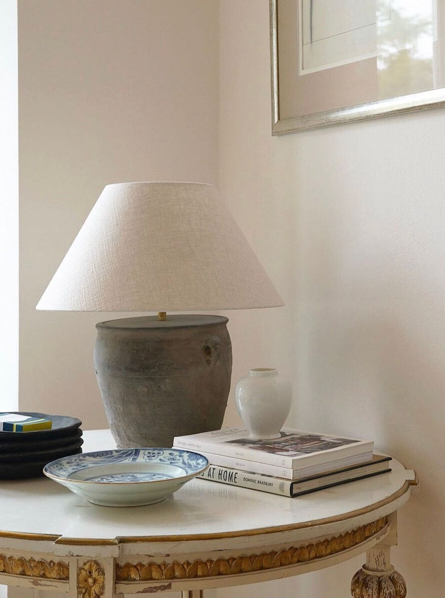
What is the longest measurement of the blue and white plate at <126, 474> (feet)? Just the number.
Answer: 0.9
What is the distance between the camera and the blue and white plate at <126, 474> (feet)? Just the number.
Answer: 6.4
For a two-finger grasp, how wide is the gray earthenware pot (feet)? Just the number.
Answer: 0.9
open gripper how much for the glossy white ceramic vase at <263, 402> (feet)? Just the number.
Answer: 0.3
From this photo, how wide is the table lamp (feet)? Just the number.
Answer: 1.5
For this image, determine the depth of the glossy white ceramic vase at <263, 402>. Give it in feet. Just the number.
Answer: 6.8
